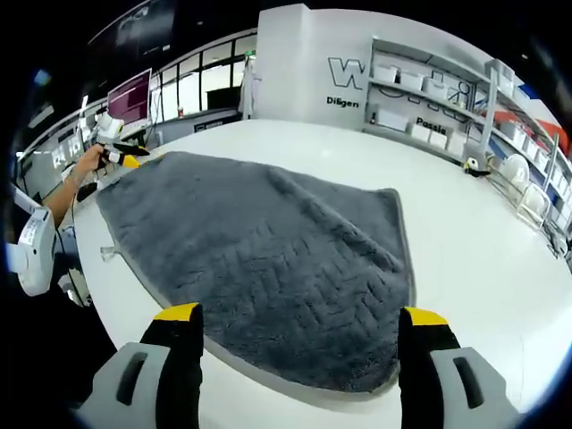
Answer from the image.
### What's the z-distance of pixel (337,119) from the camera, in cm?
It's about 239.6 cm away.

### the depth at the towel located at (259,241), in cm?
Maybe 21.8 cm.

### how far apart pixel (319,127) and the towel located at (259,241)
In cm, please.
The distance is about 93.7 cm.

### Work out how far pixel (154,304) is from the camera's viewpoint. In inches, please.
Close to 5.4 in.

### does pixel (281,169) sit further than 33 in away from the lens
No.

